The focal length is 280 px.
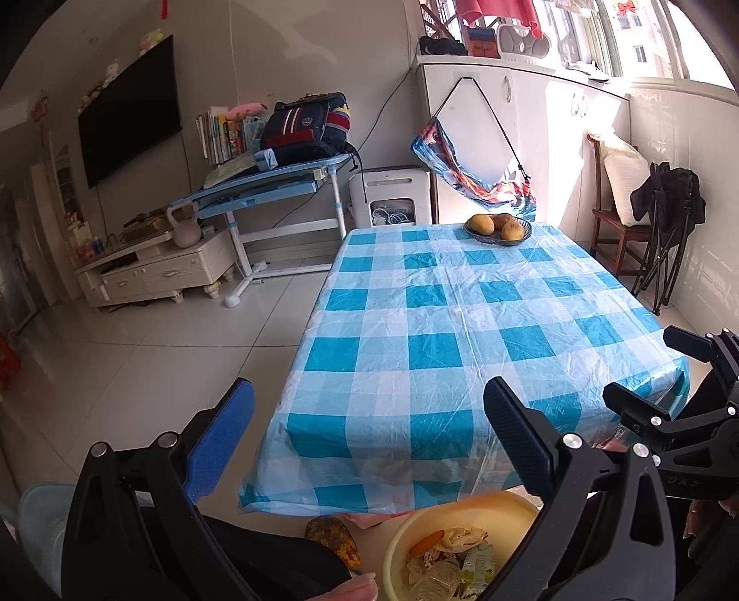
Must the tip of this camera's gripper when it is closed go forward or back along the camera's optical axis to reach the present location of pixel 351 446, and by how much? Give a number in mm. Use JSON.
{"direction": "forward", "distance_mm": 97}

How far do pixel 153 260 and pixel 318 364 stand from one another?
5.167ft

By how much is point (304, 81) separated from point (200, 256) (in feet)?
3.41

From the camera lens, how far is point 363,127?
4.056 feet

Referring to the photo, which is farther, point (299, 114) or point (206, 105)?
point (206, 105)

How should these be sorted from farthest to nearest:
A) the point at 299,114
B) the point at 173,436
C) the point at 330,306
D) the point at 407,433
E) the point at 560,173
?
the point at 560,173, the point at 299,114, the point at 330,306, the point at 407,433, the point at 173,436

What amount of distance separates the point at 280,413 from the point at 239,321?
1072 mm

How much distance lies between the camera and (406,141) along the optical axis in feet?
4.13

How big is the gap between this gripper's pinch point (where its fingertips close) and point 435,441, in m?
0.13

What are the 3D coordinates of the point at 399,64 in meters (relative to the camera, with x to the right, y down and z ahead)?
(0.154, -1.148, 1.034)

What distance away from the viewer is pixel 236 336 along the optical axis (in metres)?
1.10

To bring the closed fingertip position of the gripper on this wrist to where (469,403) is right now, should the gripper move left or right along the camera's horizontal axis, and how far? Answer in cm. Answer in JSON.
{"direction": "right", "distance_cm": 9.0}

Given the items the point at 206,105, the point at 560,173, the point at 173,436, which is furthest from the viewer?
the point at 206,105

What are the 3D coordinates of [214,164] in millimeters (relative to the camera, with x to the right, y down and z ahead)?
(-783, -691, 1184)

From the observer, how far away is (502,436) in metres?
0.09

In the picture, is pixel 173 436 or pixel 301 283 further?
pixel 301 283

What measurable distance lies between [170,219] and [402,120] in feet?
4.23

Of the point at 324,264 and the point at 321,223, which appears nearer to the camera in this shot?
the point at 321,223

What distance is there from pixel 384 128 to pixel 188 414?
148.8 centimetres

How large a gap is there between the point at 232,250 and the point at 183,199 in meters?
0.51

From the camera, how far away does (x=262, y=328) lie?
112.4cm

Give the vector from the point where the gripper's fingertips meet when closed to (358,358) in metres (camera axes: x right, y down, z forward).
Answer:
(-0.010, 0.027, 0.171)

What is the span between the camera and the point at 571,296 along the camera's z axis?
0.33 m

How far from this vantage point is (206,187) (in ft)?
3.30

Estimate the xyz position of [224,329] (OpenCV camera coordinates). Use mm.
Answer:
(-640, 131, 1152)

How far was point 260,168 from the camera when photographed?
3.029 feet

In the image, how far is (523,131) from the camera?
37.89 inches
